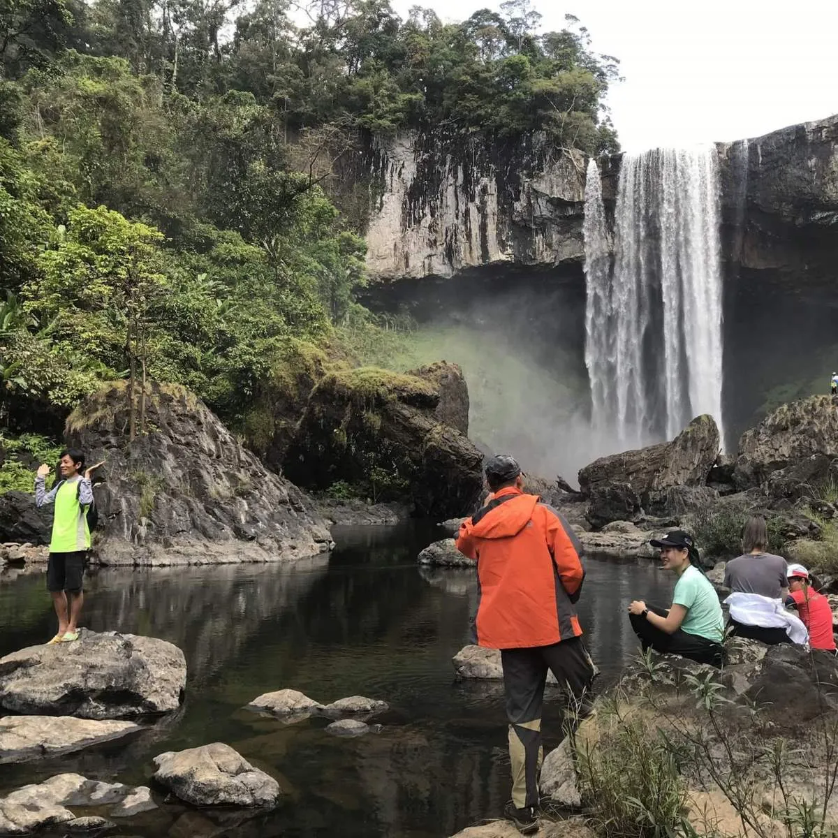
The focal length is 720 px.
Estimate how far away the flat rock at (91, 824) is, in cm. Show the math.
Edges: (61, 825), (114, 823)
Actual size ~ 26.6 cm
Size in the image = sqrt((114 - 61)**2 + (825 - 823)**2) = 53 px
Distance from the camera = focal length * actual size / size in the image = 720 * 26.6 / 53 = 361.4 cm
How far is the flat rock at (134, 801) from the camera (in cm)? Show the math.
Edges: (111, 814), (154, 800)
Actual size ~ 24.8 cm
Size in the image = sqrt((154 - 111)**2 + (814 - 800)**2) = 45 px
Distance from the camera = focal length * actual size / size in the image = 720 * 24.8 / 45 = 396.8 cm
